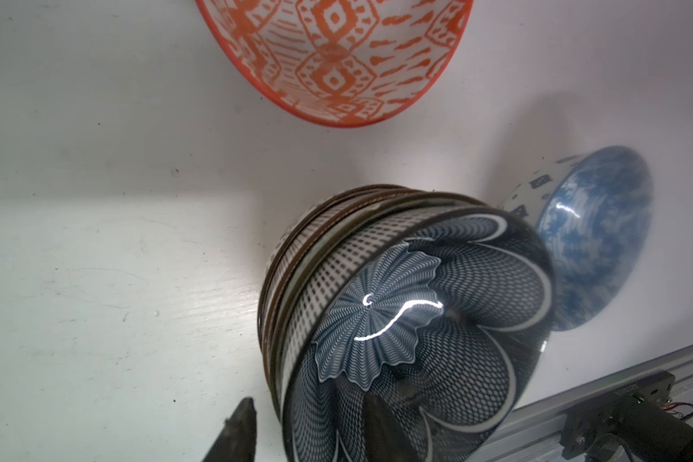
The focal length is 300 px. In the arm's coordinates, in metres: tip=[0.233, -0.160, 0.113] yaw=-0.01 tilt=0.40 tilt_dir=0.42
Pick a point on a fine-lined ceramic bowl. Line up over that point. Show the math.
Fine-lined ceramic bowl: pixel (585, 202)
Going straight down, the gripper lands at: (254, 277)
Gap right in the image ≈ 0.250 m
Gap up in the image ≈ 0.032 m
Image right, in the arm's axes = (cos(yaw), sin(yaw)) = (cos(-0.01), sin(-0.01)) = (1.000, -0.010)
Image up, in the arm's axes = (-sin(yaw), cos(yaw)) = (0.010, 1.000)
Move = gap right * image right + gap up * image up = 0.250 * (1.000, -0.010) + 0.032 * (0.010, 1.000) = (0.250, 0.030) m
Target = tip + move = (0.233, -0.160) + (0.250, 0.030) = (0.483, -0.130) m
Length of the move = sqrt(0.250^2 + 0.030^2) = 0.252 m
Lined up before the move (within 0.02 m)? 0.252 >= 0.02, so no
